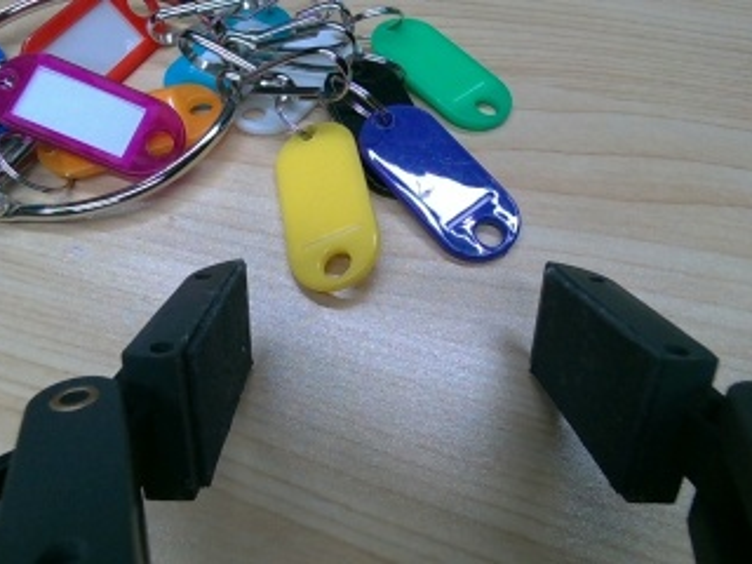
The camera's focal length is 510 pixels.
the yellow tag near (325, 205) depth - 0.12 m.
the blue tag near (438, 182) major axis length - 0.05 m.
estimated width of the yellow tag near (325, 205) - 0.02 m.
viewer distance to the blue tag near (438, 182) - 0.12 m.
